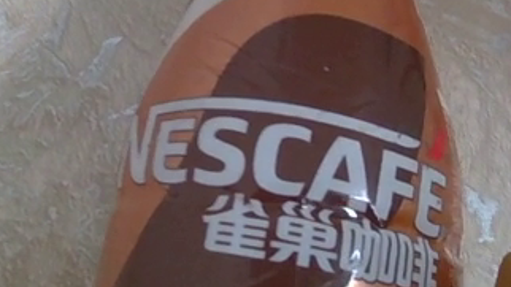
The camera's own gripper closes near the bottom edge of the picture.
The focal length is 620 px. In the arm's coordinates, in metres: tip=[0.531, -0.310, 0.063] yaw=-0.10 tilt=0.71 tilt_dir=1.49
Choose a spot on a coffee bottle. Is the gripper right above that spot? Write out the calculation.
Coffee bottle: at (292, 157)
Going straight down, the gripper lands at: (217, 283)
Offset right in the image ~ 0.010 m
Offset up in the image ~ 0.017 m
Image right, in the arm's axes = (cos(yaw), sin(yaw)) = (cos(-0.10), sin(-0.10)) = (0.995, -0.100)
Image up, in the arm's axes = (-sin(yaw), cos(yaw)) = (0.100, 0.995)
Move = offset right * image right + offset up * image up = 0.010 * (0.995, -0.100) + 0.017 * (0.100, 0.995) = (0.012, 0.016) m
New position = tip + move = (0.531, -0.310) + (0.012, 0.016) = (0.543, -0.294) m
Length of the move = sqrt(0.012**2 + 0.016**2) = 0.02000 m
Lined up (within 0.02 m)? 0.02000 >= 0.02, so no
